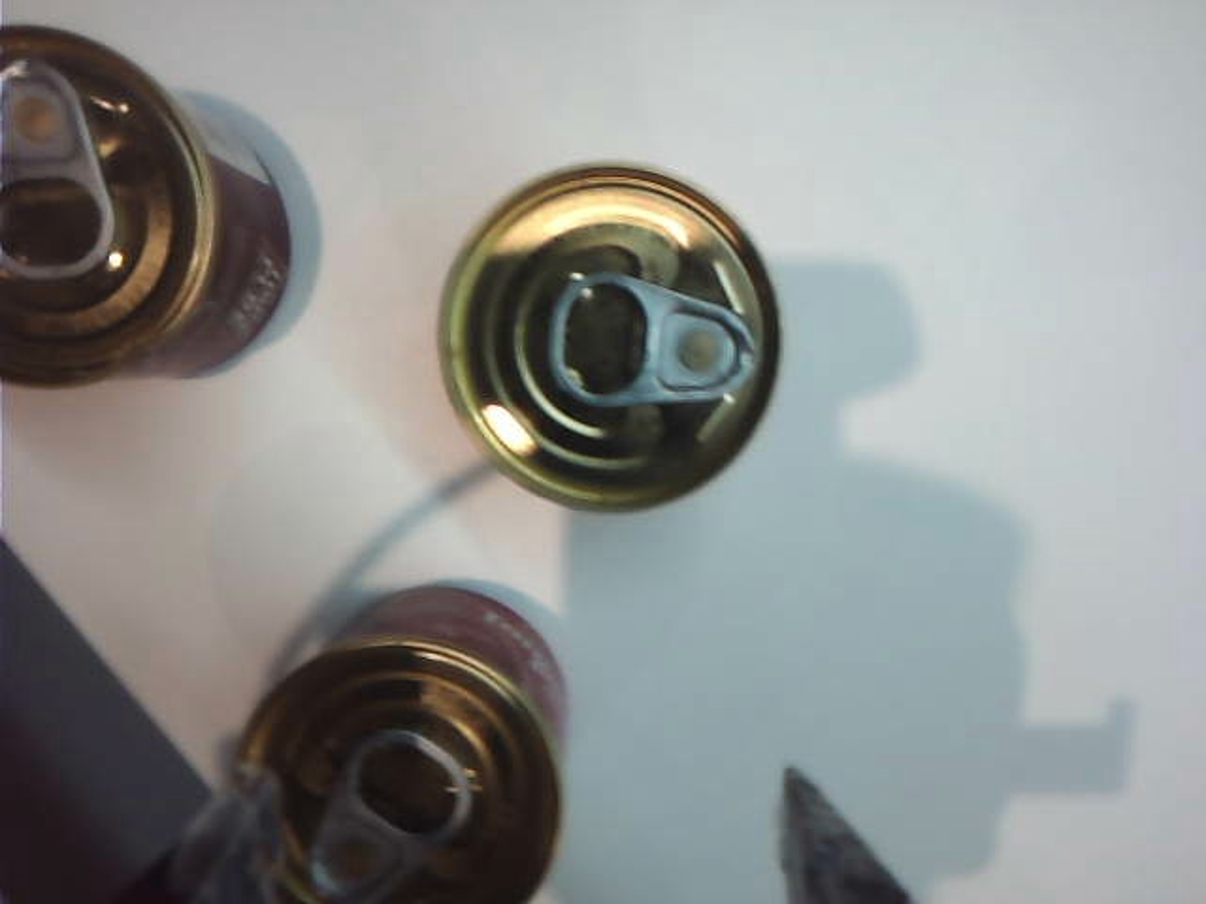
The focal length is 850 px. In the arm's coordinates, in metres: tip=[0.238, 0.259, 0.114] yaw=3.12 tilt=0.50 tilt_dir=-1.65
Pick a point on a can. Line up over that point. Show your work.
Can: at (144, 226)
Spot straight below the gripper: (565, 606)
Error right in the picture ≈ -0.064 m
Error up in the picture ≈ 0.069 m
Picture right, in the arm's axes = (cos(yaw), sin(yaw)) = (cos(3.12), sin(3.12)) = (-1.000, 0.022)
Picture up, in the arm's axes = (-sin(yaw), cos(yaw)) = (-0.022, -1.000)
Move = error right * picture right + error up * picture up = -0.064 * (-1.000, 0.022) + 0.069 * (-0.022, -1.000) = (0.062, -0.070) m
Target = tip + move = (0.238, 0.259) + (0.062, -0.070) = (0.300, 0.189) m
Distance to move = sqrt(0.062^2 + (-0.070)^2) = 0.094 m
Lined up already (within 0.02 m)? 0.094 >= 0.02, so no
